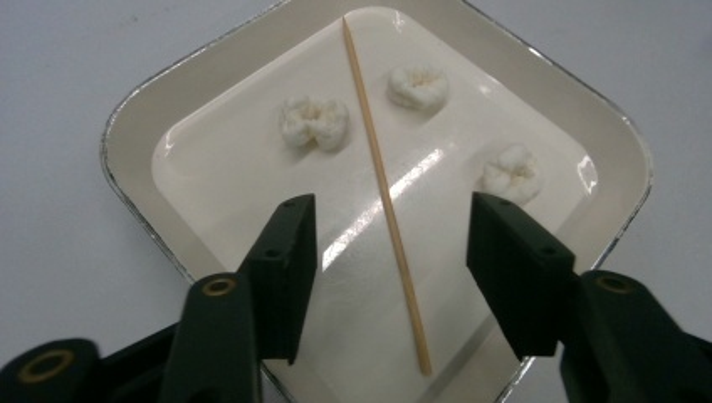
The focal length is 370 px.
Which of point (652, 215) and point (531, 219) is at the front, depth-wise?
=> point (531, 219)
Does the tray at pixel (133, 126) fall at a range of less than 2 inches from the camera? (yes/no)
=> no
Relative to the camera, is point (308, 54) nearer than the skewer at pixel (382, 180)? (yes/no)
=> no
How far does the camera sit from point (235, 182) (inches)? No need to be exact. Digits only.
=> 5
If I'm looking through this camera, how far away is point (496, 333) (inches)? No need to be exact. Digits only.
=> 5
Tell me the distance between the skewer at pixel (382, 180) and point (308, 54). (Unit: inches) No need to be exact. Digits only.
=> 3
